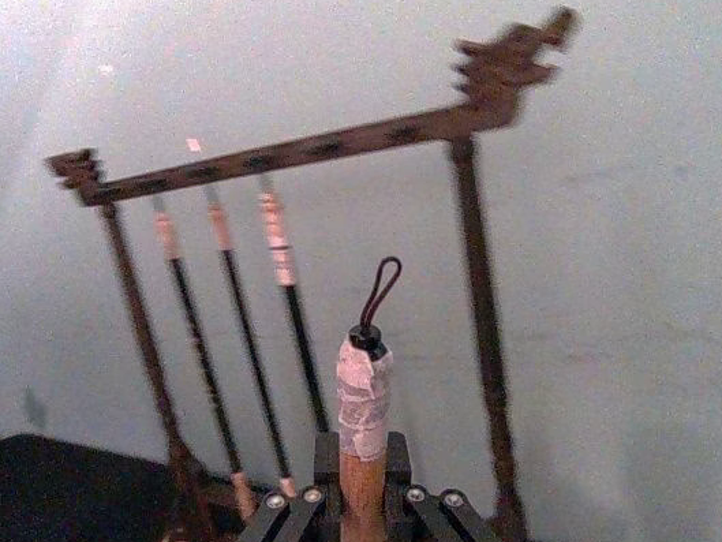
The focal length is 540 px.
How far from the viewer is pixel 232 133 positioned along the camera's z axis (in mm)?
440

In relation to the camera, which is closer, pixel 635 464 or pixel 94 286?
pixel 635 464

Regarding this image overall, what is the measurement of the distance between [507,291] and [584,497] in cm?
17.1

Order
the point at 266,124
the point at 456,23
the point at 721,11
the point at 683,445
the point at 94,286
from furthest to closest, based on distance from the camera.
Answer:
the point at 94,286 > the point at 266,124 > the point at 683,445 > the point at 456,23 > the point at 721,11

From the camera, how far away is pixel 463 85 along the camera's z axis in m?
0.227

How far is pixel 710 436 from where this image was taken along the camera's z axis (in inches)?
13.71

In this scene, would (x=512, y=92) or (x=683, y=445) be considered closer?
(x=512, y=92)

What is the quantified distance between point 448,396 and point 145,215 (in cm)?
33.8

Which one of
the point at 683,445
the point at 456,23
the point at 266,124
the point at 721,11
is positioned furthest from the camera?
the point at 266,124

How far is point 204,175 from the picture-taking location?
0.304m

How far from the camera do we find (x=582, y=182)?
1.089 feet

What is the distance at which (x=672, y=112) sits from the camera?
29.9cm

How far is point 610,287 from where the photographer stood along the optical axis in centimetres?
34.6

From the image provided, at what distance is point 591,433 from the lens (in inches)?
15.18

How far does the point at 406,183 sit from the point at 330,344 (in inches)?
6.43

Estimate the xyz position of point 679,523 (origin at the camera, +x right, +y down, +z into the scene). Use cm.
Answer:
(21.9, 17.5, 37.7)

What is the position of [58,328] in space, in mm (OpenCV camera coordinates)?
(-396, 75, 680)

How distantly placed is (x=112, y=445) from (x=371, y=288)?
50.2cm

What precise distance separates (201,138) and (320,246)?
141mm

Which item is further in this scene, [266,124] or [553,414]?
[266,124]

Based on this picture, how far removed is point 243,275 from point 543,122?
287 millimetres

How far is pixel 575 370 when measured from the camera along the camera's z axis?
1.229ft

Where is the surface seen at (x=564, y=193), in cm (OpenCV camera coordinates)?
(12.6, -4.8, 33.9)
